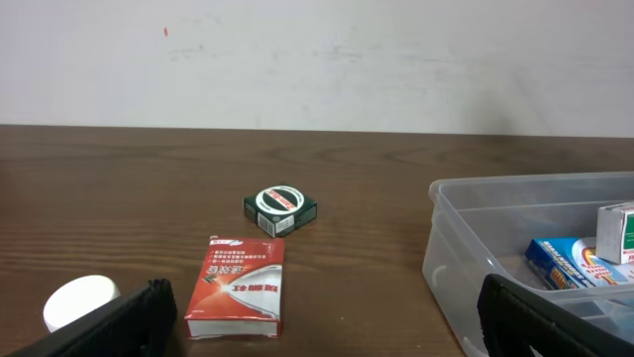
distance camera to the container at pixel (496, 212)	12.4 inches
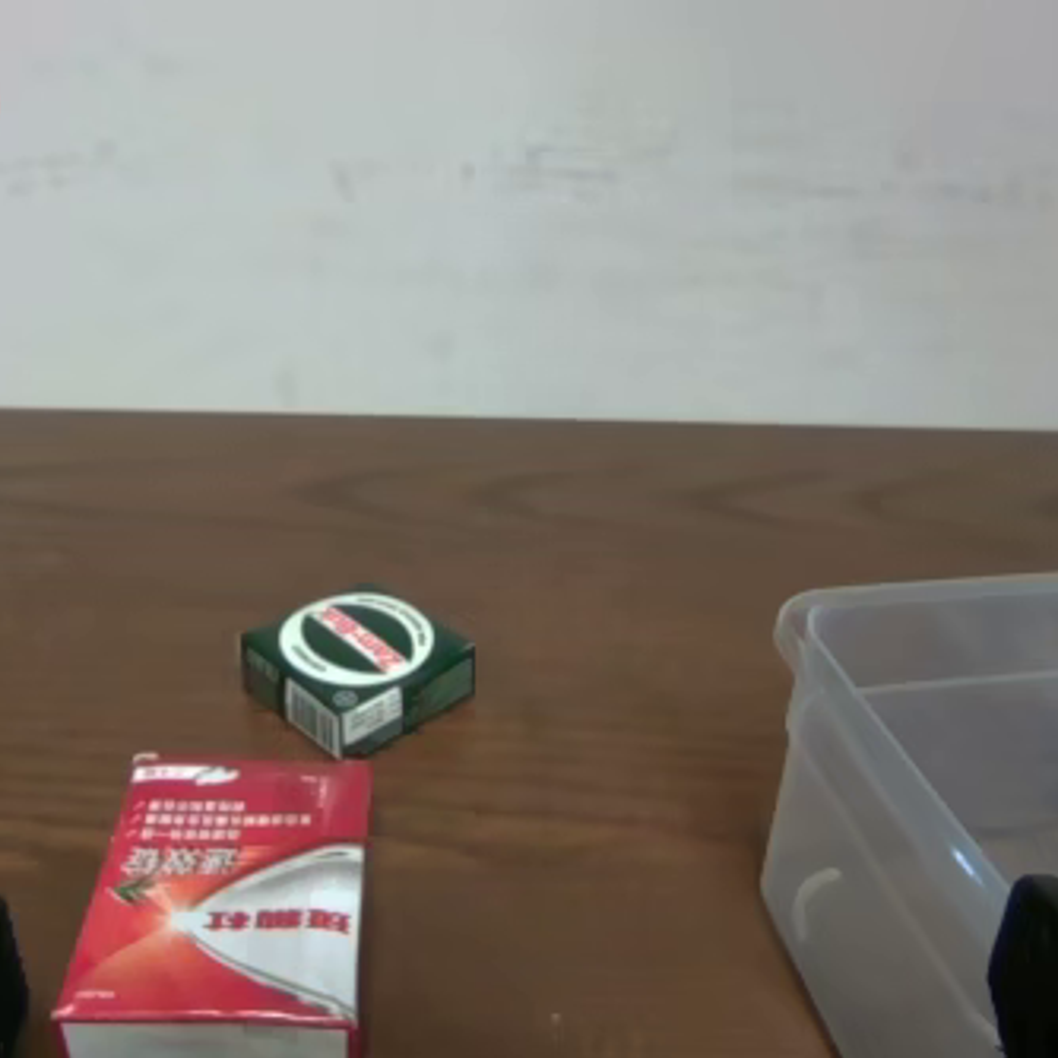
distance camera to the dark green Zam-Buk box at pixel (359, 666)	14.3 inches
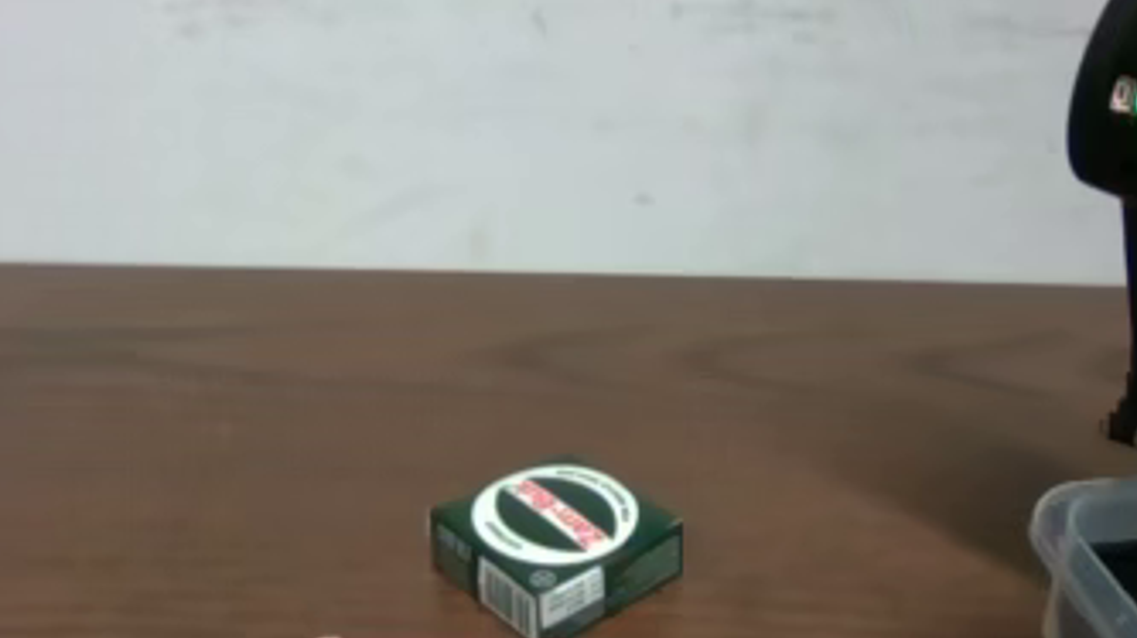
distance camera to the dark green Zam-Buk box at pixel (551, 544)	14.3 inches
